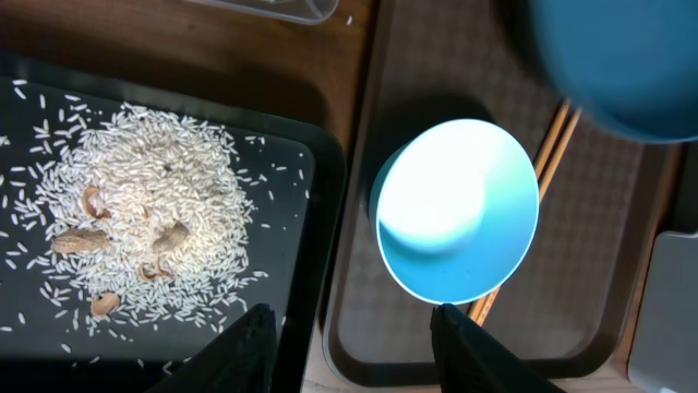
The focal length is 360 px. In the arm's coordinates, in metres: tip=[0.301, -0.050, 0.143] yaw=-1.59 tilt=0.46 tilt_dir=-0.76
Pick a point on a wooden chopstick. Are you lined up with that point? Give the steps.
Wooden chopstick: at (556, 142)
Where the gripper would land: (278, 220)
Error right in the image ≈ 0.230 m
Error up in the image ≈ 0.056 m
Image right, in the arm's axes = (cos(yaw), sin(yaw)) = (cos(-1.59), sin(-1.59)) = (-0.019, -1.000)
Image up, in the arm's axes = (-sin(yaw), cos(yaw)) = (1.000, -0.019)
Move = error right * image right + error up * image up = 0.230 * (-0.019, -1.000) + 0.056 * (1.000, -0.019) = (0.052, -0.231) m
Goal = tip + move = (0.301, -0.050) + (0.052, -0.231) = (0.353, -0.281) m
Distance to move = sqrt(0.052^2 + (-0.231)^2) = 0.237 m
Lined up (within 0.02 m)? 0.237 >= 0.02, so no
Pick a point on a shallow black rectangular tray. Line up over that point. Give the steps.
Shallow black rectangular tray: at (37, 366)
Where the gripper would land: (278, 220)
Error right in the image ≈ -0.139 m
Error up in the image ≈ -0.080 m
Image right, in the arm's axes = (cos(yaw), sin(yaw)) = (cos(-1.59), sin(-1.59)) = (-0.019, -1.000)
Image up, in the arm's axes = (-sin(yaw), cos(yaw)) = (1.000, -0.019)
Move = error right * image right + error up * image up = -0.139 * (-0.019, -1.000) + (-0.080) * (1.000, -0.019) = (-0.077, 0.141) m
Goal = tip + move = (0.301, -0.050) + (-0.077, 0.141) = (0.224, 0.091) m
Distance to move = sqrt((-0.077)^2 + 0.141^2) = 0.161 m
Lined up to begin with (within 0.02 m)? 0.161 >= 0.02, so no
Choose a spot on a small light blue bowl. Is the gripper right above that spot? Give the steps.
Small light blue bowl: at (452, 268)
Where the gripper would land: (278, 220)
Error right in the image ≈ 0.122 m
Error up in the image ≈ -0.038 m
Image right, in the arm's axes = (cos(yaw), sin(yaw)) = (cos(-1.59), sin(-1.59)) = (-0.019, -1.000)
Image up, in the arm's axes = (-sin(yaw), cos(yaw)) = (1.000, -0.019)
Move = error right * image right + error up * image up = 0.122 * (-0.019, -1.000) + (-0.038) * (1.000, -0.019) = (-0.040, -0.121) m
Goal = tip + move = (0.301, -0.050) + (-0.040, -0.121) = (0.261, -0.171) m
Distance to move = sqrt((-0.040)^2 + (-0.121)^2) = 0.127 m
Lined up (within 0.02 m)? 0.127 >= 0.02, so no
